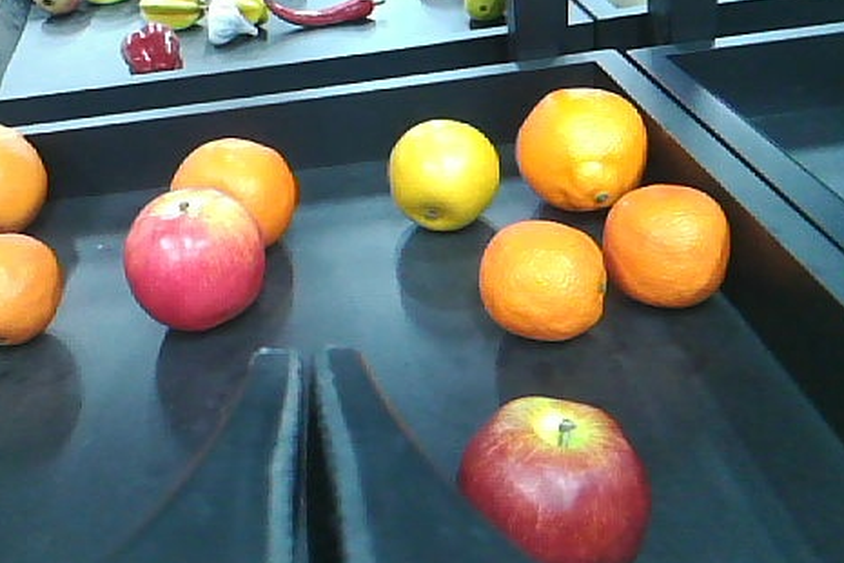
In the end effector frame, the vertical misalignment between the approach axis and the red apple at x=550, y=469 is 16.0 cm down.
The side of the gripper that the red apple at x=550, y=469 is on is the right.
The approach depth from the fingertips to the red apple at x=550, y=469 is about 19.5 cm.
